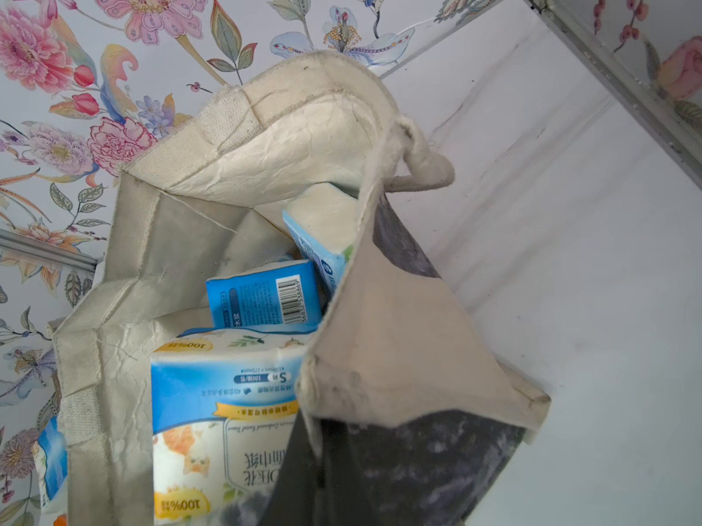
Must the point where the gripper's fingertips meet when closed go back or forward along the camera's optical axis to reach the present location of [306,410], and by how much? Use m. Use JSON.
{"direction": "back", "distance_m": 0.023}

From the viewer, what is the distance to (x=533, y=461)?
0.290 m

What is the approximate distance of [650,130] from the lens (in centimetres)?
33.0

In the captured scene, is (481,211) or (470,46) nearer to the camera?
(481,211)

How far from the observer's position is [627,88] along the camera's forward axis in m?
0.393

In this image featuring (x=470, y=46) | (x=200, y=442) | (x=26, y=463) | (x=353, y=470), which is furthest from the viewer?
(x=26, y=463)

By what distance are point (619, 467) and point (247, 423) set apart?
0.982 feet

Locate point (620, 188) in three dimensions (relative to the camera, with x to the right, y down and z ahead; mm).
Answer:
(266, -70, 325)

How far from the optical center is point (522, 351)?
0.317 metres

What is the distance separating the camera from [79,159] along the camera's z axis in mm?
542

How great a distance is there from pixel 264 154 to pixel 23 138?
631mm

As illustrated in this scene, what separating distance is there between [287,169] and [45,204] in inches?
30.01

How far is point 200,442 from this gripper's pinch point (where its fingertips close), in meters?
0.108

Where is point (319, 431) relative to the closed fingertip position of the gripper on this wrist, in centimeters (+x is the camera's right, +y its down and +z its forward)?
(0.2, -0.7, -2.0)

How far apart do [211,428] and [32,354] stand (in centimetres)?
86.8

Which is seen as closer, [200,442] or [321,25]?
[200,442]

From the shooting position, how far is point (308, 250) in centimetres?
24.3

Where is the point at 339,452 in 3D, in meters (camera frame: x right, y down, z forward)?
(-0.003, 0.043, 0.073)

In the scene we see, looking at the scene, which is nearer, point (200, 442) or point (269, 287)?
point (200, 442)

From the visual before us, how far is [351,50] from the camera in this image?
509 millimetres

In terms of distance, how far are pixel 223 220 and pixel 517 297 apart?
0.309 meters

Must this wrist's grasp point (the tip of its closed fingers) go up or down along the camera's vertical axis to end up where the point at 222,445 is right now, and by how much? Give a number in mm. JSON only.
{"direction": "down", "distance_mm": 48}

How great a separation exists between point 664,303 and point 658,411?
0.083 metres

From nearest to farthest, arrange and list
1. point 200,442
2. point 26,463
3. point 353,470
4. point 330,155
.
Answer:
1. point 353,470
2. point 200,442
3. point 330,155
4. point 26,463

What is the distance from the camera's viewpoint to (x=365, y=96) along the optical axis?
0.167 meters

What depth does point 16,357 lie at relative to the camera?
619 millimetres

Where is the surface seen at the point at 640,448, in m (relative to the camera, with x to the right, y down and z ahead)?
(0.227, 0.137, 0.268)
